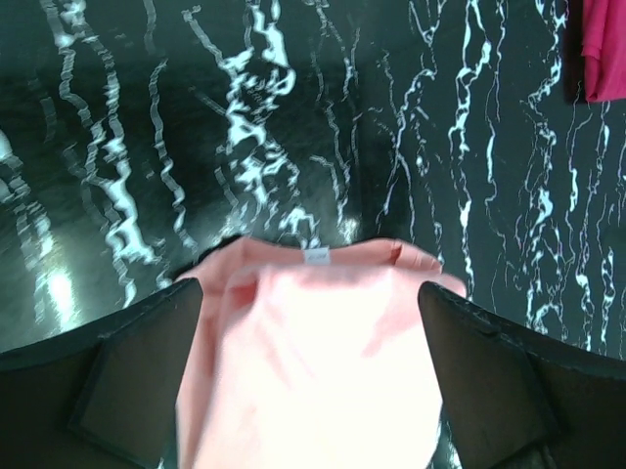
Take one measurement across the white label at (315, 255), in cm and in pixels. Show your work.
Real size ≈ 2.3 cm
Endpoints: (304, 255), (330, 255)
Size in pixels = 330 - 304 = 26 px
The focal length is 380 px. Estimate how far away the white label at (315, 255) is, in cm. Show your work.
Distance = focal length * real size / size in pixels = 380 * 2.3 / 26 = 33.6 cm
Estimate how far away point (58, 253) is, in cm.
25.9
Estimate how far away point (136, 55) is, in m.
0.257
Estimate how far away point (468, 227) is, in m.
0.406
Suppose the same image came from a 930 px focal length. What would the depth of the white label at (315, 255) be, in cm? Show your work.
Distance = focal length * real size / size in pixels = 930 * 2.3 / 26 = 82.3 cm
